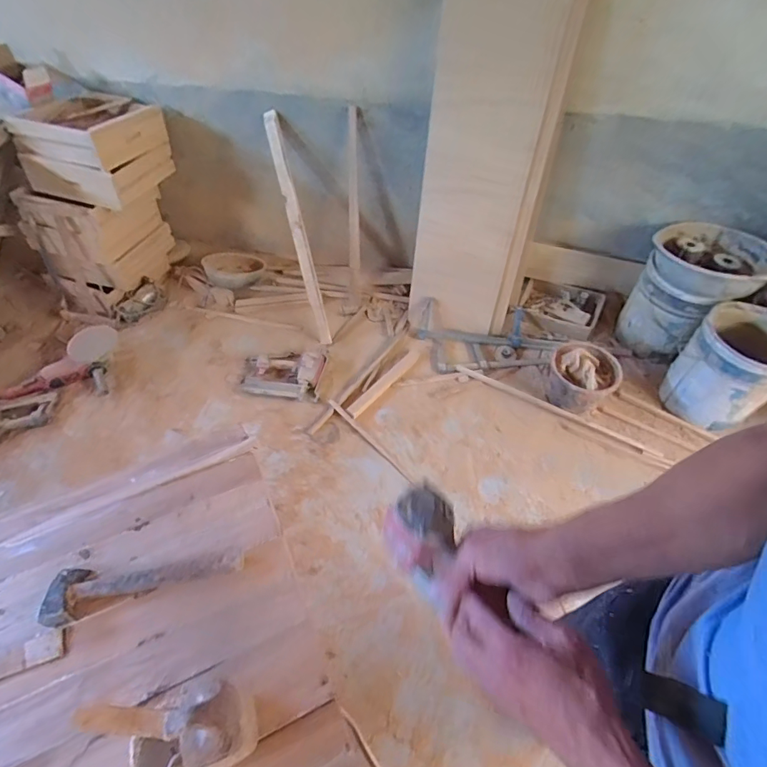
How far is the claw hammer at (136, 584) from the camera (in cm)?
76.5
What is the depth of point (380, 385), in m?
1.65
